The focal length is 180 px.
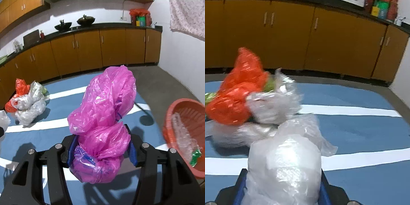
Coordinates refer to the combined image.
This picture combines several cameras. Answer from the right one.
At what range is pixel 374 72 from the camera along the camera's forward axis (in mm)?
1852

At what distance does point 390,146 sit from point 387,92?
178.2 centimetres

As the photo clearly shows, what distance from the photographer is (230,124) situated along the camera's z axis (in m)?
0.199

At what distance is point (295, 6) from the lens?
1294 millimetres

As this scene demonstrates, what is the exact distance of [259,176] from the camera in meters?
0.089

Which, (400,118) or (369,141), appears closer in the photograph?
(369,141)

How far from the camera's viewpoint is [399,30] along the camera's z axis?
5.245 feet

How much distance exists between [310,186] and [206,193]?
0.149 meters

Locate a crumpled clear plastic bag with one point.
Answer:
(286, 201)

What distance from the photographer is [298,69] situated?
64.67 inches

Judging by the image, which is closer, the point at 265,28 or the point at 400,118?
the point at 400,118

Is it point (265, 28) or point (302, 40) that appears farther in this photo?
point (302, 40)

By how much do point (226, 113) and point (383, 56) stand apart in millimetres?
1894

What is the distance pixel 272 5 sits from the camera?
4.096 ft

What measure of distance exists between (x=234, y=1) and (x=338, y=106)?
4.216ft

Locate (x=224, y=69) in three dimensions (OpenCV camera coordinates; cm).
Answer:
(-76.0, -33.3, 148.0)

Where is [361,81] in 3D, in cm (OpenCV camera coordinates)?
(61.8, -25.4, 193.1)

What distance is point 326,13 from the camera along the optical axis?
4.555 ft
